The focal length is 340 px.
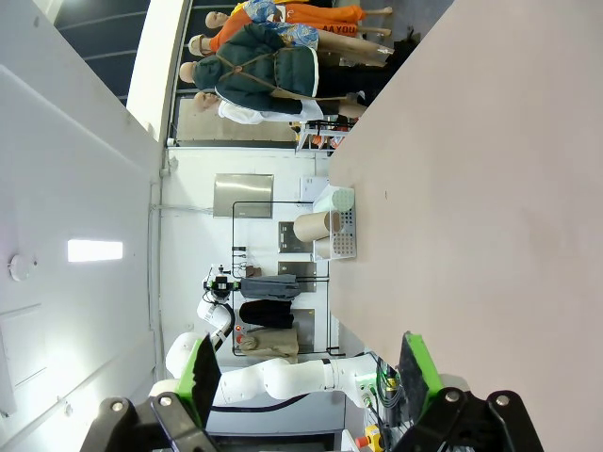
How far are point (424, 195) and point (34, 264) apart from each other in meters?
2.112

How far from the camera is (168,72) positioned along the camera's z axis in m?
3.816

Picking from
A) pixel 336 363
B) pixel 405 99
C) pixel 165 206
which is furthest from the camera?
pixel 165 206

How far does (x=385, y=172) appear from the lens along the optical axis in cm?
70.3

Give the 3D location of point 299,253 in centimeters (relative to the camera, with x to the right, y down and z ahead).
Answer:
(-4.8, 18.6, 421.9)

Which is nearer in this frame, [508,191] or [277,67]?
[508,191]

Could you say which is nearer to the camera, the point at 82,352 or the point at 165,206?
the point at 82,352

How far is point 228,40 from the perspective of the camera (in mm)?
1885

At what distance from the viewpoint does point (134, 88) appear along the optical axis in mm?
3732

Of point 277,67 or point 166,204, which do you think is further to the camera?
point 166,204

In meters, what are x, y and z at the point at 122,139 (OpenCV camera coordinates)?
(-1.691, -0.924, 2.804)

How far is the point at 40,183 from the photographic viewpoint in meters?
1.645

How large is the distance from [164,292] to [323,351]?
2.157 m

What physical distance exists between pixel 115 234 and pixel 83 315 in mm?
895

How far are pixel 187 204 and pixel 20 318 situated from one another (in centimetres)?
279.9

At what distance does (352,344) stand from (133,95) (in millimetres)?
4080

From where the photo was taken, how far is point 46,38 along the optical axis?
1.373 m

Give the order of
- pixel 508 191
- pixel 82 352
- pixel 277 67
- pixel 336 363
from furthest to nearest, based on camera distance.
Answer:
pixel 82 352
pixel 277 67
pixel 336 363
pixel 508 191

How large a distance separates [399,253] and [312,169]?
148.61 inches

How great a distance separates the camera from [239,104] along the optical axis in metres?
1.964

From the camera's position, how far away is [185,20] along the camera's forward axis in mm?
3947

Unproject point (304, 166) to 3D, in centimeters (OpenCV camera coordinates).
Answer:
(2.2, -92.1, 429.0)

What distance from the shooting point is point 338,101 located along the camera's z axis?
93.41 inches
